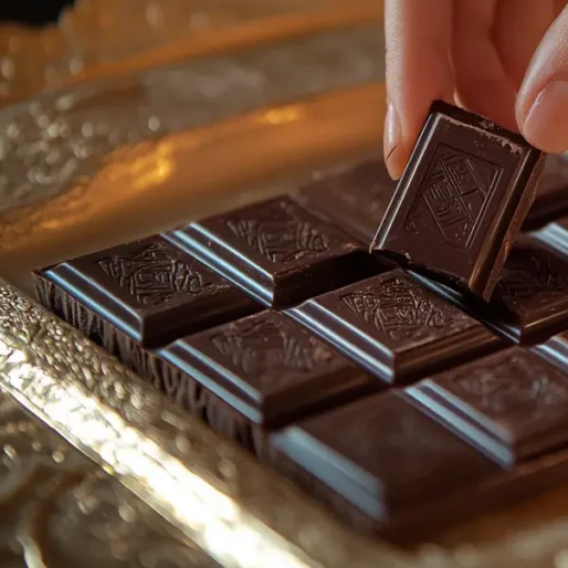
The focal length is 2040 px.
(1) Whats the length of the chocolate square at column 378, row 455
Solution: 36 millimetres.
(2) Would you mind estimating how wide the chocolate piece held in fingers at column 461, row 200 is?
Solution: 23 millimetres.
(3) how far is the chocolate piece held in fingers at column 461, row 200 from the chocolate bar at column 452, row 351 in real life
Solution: 29 millimetres.
